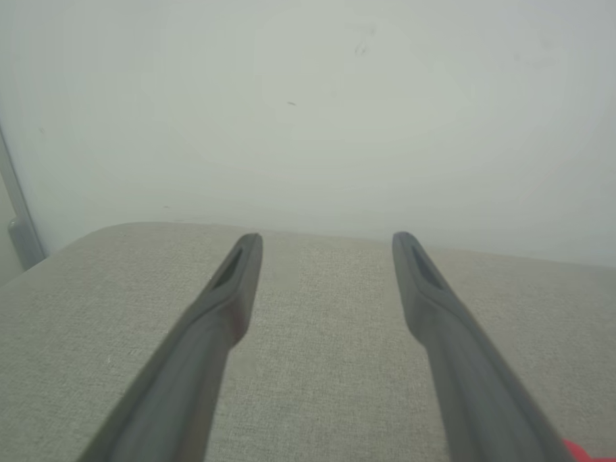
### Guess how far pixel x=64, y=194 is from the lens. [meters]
In camera coordinates, pixel x=64, y=194 has a depth of 0.769 m.

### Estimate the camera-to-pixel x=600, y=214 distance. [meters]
From where the picture was taken, pixel x=600, y=214 is about 0.580 m away.

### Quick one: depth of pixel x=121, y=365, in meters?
In this image, the depth of pixel x=121, y=365 is roughly 0.281 m.

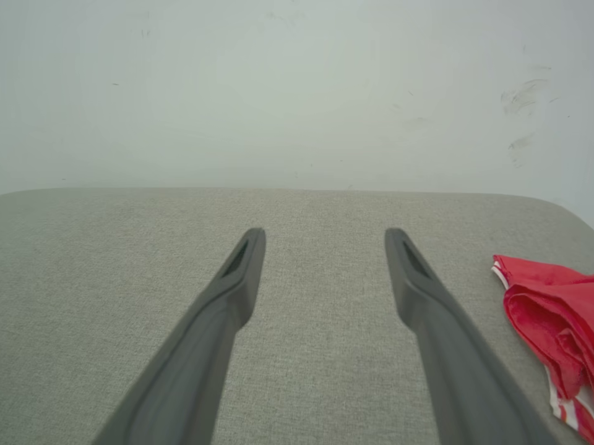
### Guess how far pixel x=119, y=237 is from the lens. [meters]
In camera coordinates, pixel x=119, y=237 has a depth of 0.422 m.

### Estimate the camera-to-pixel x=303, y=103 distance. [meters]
From where the picture was taken, pixel x=303, y=103 is about 0.617 m away.

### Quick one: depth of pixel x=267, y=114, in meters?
In this image, the depth of pixel x=267, y=114 is roughly 0.643 m.

